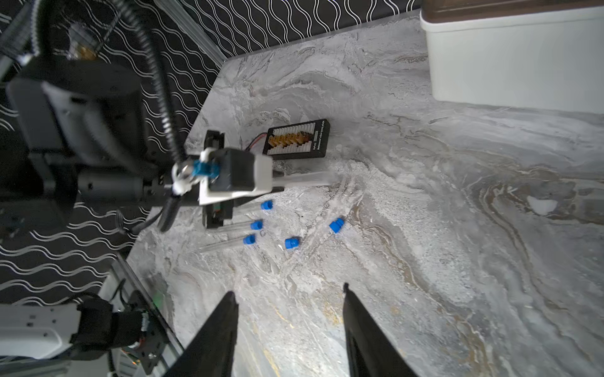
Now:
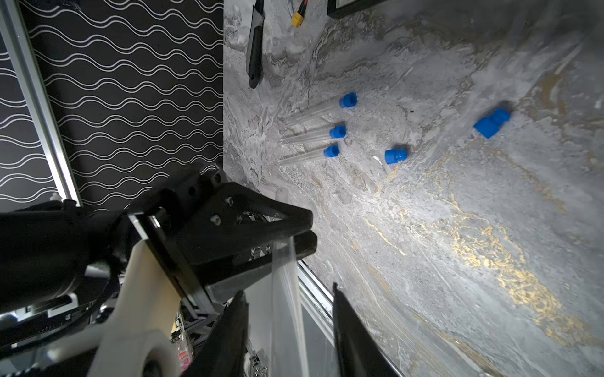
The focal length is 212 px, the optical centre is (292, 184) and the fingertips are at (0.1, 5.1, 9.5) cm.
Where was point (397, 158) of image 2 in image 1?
[292, 244]
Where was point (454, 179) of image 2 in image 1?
[322, 259]
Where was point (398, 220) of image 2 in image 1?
[290, 295]
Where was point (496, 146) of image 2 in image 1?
[340, 239]
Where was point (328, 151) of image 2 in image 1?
[246, 239]
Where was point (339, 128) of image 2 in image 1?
[258, 223]
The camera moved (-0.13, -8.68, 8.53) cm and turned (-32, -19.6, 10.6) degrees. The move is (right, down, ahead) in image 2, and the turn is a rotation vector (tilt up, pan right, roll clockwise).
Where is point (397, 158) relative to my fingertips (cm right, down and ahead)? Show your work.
In image 1: (292, 244)
Lens distortion: small, but non-square pixels can throw off triangulation
Depth ≈ 23.7 cm
Right of the camera = (x - centre x) × depth / focal length = (397 - 292) × 23.7 / 212 = 11.7 cm
Down from the camera = (y - centre y) × depth / focal length = (158 - 184) × 23.7 / 212 = -2.9 cm
From the fingertips = (right, down, depth) - fingertips = (11.7, -2.9, 23.7) - (0.1, 5.1, 9.5) = (11.6, -8.0, 14.2) cm
Between the fingers? no
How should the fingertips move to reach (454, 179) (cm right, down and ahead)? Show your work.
In image 1: (322, 259)
Lens distortion: small, but non-square pixels can throw off triangulation
Depth ≈ 20.7 cm
Right of the camera = (x - centre x) × depth / focal length = (454 - 292) × 20.7 / 212 = 15.8 cm
Down from the camera = (y - centre y) × depth / focal length = (179 - 184) × 20.7 / 212 = -0.5 cm
From the fingertips = (right, down, depth) - fingertips = (15.8, -0.5, 20.7) - (0.1, 5.1, 9.5) = (15.7, -5.6, 11.2) cm
Between the fingers? no
